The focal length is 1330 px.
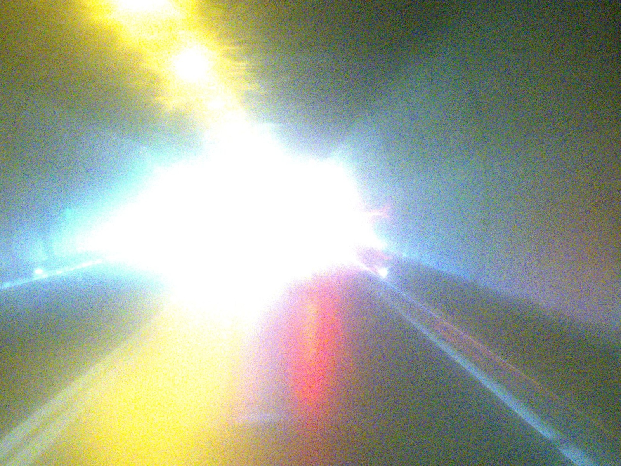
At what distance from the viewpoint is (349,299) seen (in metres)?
25.4

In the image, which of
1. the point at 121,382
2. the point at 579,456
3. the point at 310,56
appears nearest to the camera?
the point at 579,456

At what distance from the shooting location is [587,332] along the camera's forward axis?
1436 cm

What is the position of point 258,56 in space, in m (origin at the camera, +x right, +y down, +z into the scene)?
(-1.25, -4.22, 31.97)

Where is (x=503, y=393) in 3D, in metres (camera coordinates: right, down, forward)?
(1.58, 1.31, 10.90)

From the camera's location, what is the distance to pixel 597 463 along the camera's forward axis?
26.0 ft

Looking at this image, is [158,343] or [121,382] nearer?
[121,382]

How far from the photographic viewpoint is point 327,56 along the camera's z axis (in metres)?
32.2

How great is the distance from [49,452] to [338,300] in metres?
17.4

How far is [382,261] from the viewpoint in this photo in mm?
25483

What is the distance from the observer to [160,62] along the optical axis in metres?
31.9

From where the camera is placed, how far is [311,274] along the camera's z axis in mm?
25515

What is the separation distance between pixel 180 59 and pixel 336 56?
12.4 feet

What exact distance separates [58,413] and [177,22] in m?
15.5

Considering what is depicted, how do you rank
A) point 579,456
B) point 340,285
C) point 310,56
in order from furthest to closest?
point 310,56 → point 340,285 → point 579,456

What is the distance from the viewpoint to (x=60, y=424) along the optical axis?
9.26 m

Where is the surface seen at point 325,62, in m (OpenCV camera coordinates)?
(0.37, -4.10, 32.18)

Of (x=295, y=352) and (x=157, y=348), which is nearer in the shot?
(x=157, y=348)

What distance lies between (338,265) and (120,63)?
9589 mm

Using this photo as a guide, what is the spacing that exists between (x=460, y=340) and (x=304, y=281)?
10844mm

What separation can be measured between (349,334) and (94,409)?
1552 cm

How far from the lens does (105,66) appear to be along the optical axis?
3188cm

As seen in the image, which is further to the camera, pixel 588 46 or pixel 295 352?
pixel 295 352
